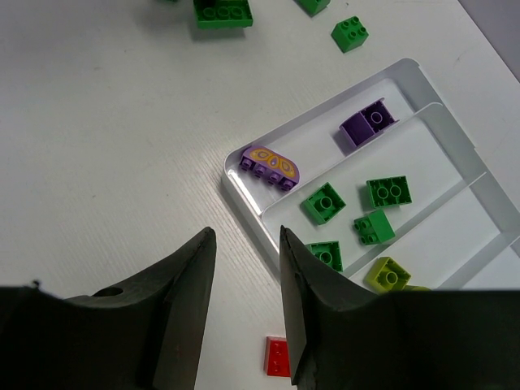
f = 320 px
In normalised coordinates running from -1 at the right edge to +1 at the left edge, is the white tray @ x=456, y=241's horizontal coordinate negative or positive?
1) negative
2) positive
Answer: 1)
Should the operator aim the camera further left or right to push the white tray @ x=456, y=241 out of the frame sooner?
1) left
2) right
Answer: 1)
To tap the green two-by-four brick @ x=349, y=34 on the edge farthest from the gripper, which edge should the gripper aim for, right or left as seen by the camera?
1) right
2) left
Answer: 1)
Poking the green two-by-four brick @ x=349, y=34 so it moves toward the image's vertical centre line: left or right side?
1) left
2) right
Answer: 2)
